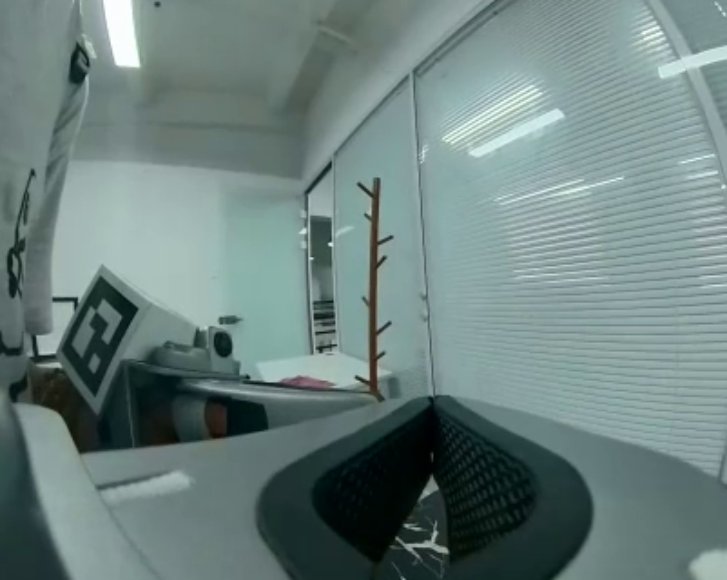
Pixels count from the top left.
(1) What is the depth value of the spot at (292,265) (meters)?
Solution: 3.098 m.
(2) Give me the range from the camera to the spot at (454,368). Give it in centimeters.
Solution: 107.1 cm.
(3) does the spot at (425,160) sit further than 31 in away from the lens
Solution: Yes.
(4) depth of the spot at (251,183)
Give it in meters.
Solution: 2.919 m.
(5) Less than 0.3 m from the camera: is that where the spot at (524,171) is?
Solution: No.
